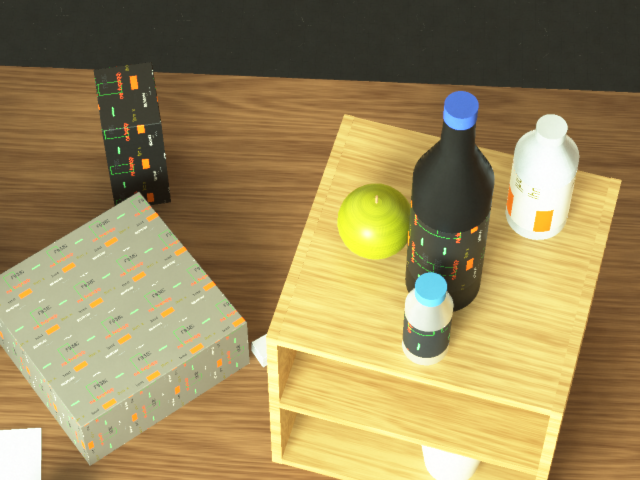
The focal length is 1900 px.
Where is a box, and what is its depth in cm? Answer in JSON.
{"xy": [132, 132], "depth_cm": 217.4}
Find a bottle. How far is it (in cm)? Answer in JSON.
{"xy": [451, 205], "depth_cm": 173.7}
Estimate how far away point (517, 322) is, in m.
1.893
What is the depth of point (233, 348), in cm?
213.8
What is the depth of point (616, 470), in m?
2.122
